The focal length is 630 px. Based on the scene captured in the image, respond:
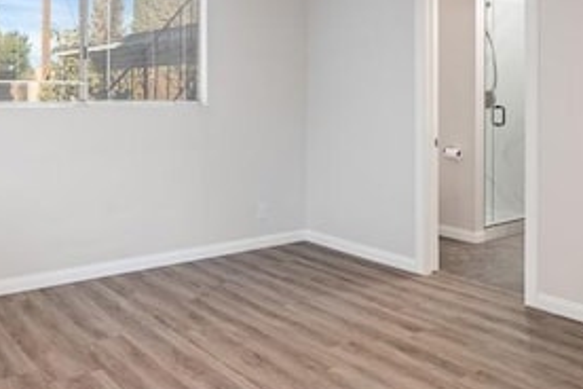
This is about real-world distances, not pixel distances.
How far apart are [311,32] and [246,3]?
69 centimetres

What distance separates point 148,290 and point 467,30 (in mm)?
3434

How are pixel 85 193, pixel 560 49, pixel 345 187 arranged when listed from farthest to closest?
pixel 345 187
pixel 85 193
pixel 560 49

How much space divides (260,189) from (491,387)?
9.52ft

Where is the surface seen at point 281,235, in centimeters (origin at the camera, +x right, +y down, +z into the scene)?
(-8, 33, 568)

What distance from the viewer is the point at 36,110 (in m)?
4.28

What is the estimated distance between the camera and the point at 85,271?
4630 mm

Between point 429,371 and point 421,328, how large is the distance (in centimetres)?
55

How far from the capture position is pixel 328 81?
542cm

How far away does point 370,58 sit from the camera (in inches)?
196

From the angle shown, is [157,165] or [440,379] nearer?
[440,379]

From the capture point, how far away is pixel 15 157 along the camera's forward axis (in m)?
4.23

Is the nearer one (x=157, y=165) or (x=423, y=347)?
(x=423, y=347)

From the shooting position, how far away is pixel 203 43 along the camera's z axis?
5.05 meters

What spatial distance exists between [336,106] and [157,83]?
5.02 ft

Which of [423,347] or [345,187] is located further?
[345,187]

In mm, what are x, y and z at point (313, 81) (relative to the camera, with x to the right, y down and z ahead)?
(199, -1025, 5575)

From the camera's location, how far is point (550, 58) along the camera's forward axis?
3.76 metres

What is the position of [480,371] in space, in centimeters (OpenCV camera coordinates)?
(90, 82, 318)

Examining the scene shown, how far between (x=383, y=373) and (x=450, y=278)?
1.71 meters

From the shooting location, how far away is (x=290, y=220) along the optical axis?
5741 mm

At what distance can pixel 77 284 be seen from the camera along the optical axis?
4519 millimetres

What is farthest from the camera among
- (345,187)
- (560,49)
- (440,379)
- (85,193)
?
(345,187)
